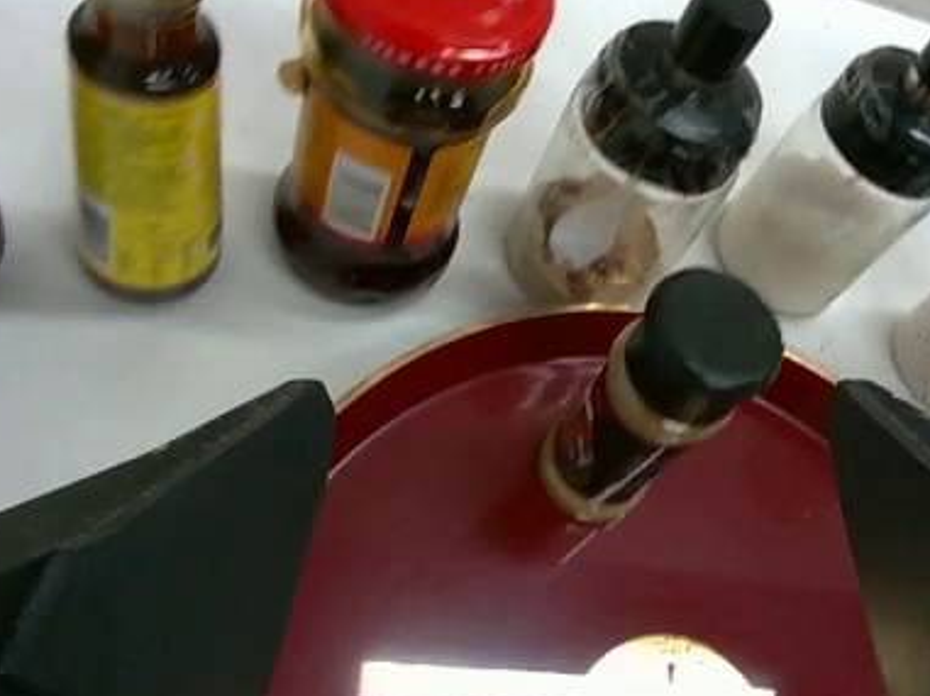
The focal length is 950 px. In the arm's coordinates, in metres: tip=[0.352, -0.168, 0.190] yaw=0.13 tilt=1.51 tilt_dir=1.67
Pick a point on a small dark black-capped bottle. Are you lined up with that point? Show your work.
Small dark black-capped bottle: pixel (662, 396)
Going straight down, the gripper lands at: (363, 668)
Error right in the image ~ 0.056 m
Error up in the image ~ 0.054 m
Image right, in the arm's axes = (cos(yaw), sin(yaw)) = (cos(0.13), sin(0.13)) = (0.992, 0.130)
Image up, in the arm's axes = (-sin(yaw), cos(yaw)) = (-0.130, 0.992)
Move = error right * image right + error up * image up = 0.056 * (0.992, 0.130) + 0.054 * (-0.130, 0.992) = (0.049, 0.061) m
Target = tip + move = (0.352, -0.168) + (0.049, 0.061) = (0.401, -0.107) m
Length of the move = sqrt(0.049**2 + 0.061**2) = 0.078 m
Lined up (within 0.02 m)? 0.078 >= 0.02, so no
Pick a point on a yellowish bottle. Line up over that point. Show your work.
Yellowish bottle: pixel (145, 64)
Going straight down, the gripper lands at: (363, 668)
Error right in the image ~ -0.091 m
Error up in the image ~ 0.109 m
Image right, in the arm's axes = (cos(yaw), sin(yaw)) = (cos(0.13), sin(0.13)) = (0.992, 0.130)
Image up, in the arm's axes = (-sin(yaw), cos(yaw)) = (-0.130, 0.992)
Move = error right * image right + error up * image up = -0.091 * (0.992, 0.130) + 0.109 * (-0.130, 0.992) = (-0.104, 0.096) m
Target = tip + move = (0.352, -0.168) + (-0.104, 0.096) = (0.248, -0.072) m
Length of the move = sqrt((-0.104)**2 + 0.096**2) = 0.142 m
Lined up to begin with (within 0.02 m)? 0.142 >= 0.02, so no
